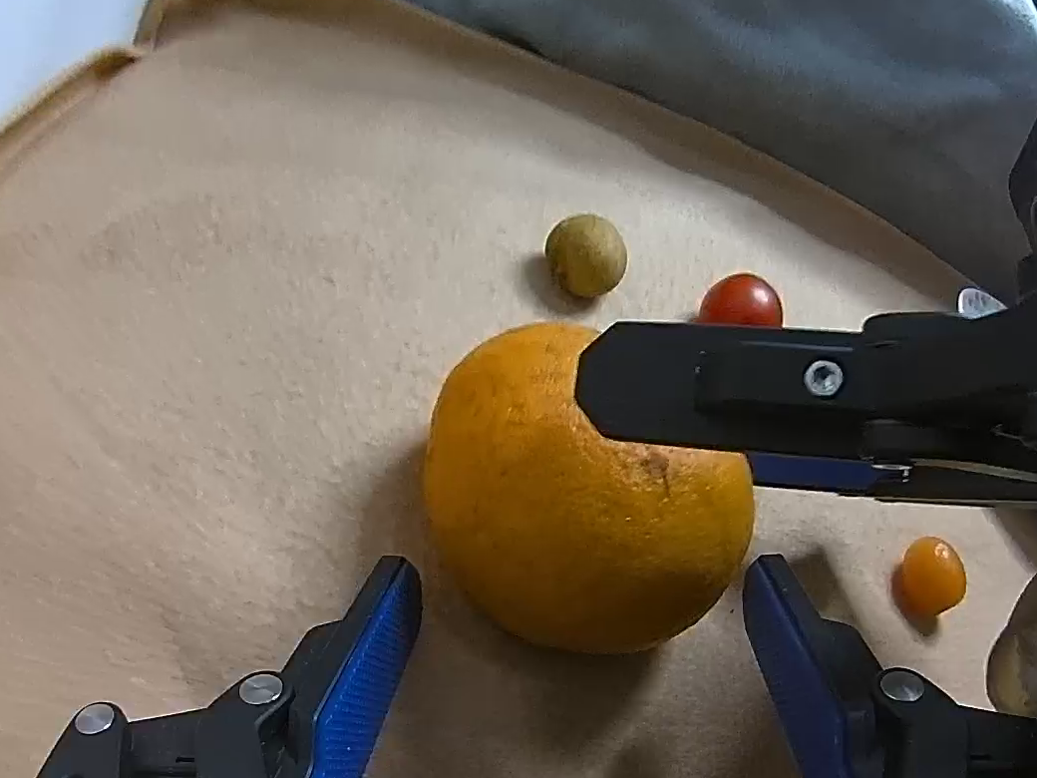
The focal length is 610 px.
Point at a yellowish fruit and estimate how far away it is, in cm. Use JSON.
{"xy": [588, 543], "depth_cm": 9.8}
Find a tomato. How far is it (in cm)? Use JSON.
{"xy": [744, 299], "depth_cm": 20.3}
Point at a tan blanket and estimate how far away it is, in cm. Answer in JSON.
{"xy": [112, 421], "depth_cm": 11.0}
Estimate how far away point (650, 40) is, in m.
0.255
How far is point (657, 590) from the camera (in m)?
0.102
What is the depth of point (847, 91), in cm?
26.0
